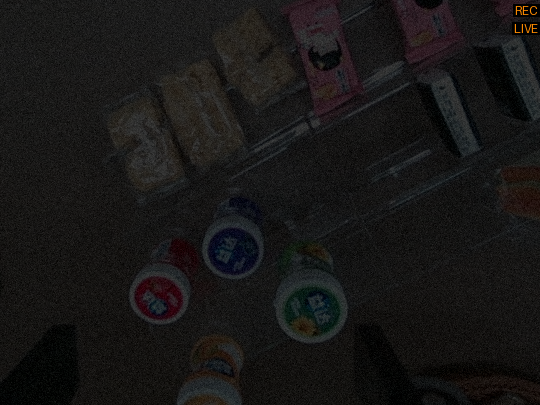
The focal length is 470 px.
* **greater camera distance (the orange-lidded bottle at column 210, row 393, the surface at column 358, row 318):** the surface at column 358, row 318
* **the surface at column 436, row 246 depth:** 60.2 centimetres
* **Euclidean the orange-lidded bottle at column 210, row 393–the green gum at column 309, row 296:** 11.7 centimetres
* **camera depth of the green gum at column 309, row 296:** 36.5 centimetres
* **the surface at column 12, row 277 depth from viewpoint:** 61.9 centimetres
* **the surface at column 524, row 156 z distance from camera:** 40.5 centimetres
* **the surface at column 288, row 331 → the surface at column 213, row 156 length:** 22.1 centimetres
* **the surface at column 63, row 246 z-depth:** 60.5 centimetres
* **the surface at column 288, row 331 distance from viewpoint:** 37.5 centimetres
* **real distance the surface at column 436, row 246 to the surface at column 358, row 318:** 13.6 centimetres
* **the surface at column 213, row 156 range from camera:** 51.7 centimetres
